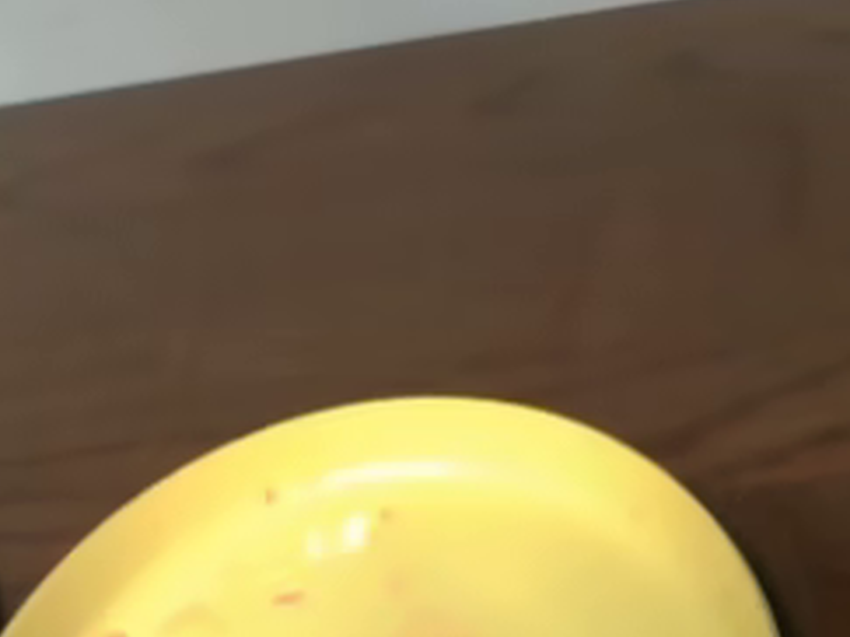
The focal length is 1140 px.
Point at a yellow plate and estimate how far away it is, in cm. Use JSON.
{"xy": [414, 610], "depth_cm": 29.9}
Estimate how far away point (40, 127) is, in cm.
62.7
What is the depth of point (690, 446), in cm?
34.7
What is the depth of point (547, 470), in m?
0.32
